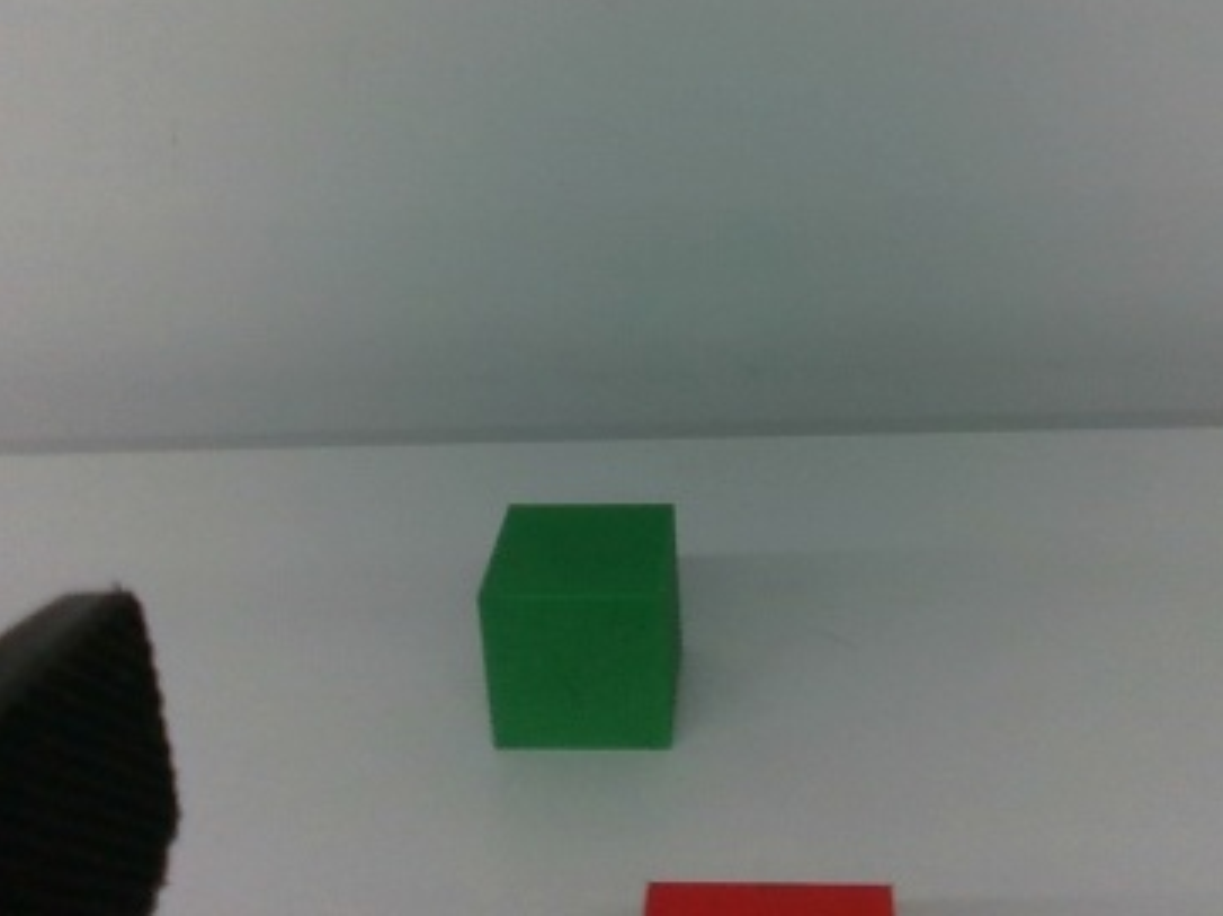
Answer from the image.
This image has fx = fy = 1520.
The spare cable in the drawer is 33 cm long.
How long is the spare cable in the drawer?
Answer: 33 cm
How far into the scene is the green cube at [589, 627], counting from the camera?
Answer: 16 in
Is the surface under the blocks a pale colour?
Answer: Yes, the surface is a pale whitish grey.
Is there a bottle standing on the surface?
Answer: No, there isn't one.
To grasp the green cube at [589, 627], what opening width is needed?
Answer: 2 in
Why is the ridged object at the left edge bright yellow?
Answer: It isn't yellow; the ridged object at the left edge is black.
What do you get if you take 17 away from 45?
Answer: 28
